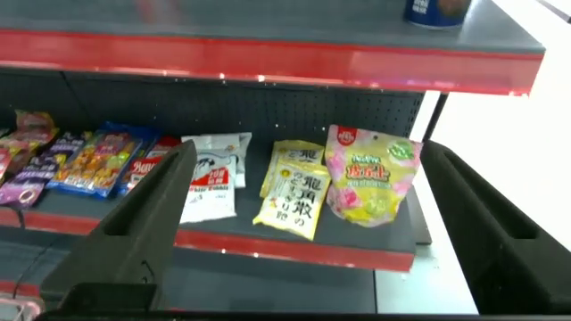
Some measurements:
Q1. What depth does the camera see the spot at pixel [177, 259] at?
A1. 97.5 cm

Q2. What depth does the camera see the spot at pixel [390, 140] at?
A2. 52.7 cm

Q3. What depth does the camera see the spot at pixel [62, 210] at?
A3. 66.3 cm

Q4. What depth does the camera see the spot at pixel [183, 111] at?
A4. 78.3 cm

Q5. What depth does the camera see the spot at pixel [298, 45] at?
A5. 29.3 cm

